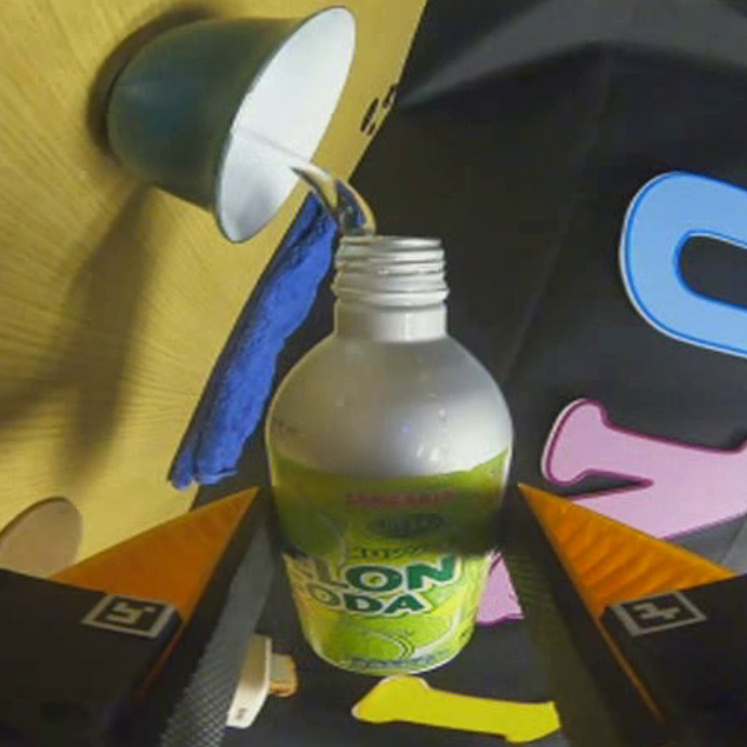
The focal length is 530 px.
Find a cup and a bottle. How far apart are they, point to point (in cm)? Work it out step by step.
Cup: at (225, 92), depth ≈ 9.3 cm
Bottle: at (389, 417), depth ≈ 10.6 cm
Offset in the image plane ≈ 8.0 cm
Depth offset = 10.6 - 9.3 = 1.3 cm
Distance = √(offset in the image plane² + depth offset²) = √(8.0² + 1.3²) = 8.1 cm
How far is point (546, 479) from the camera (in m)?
0.528
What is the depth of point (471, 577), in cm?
11.7
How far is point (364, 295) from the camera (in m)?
0.114
